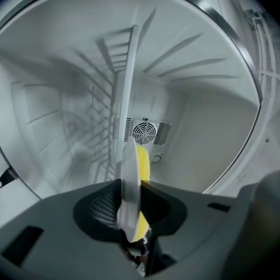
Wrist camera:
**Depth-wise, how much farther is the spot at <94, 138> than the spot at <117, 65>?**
12.3 cm

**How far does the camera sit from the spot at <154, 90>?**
22.2 cm

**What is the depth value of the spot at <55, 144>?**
14.8 cm

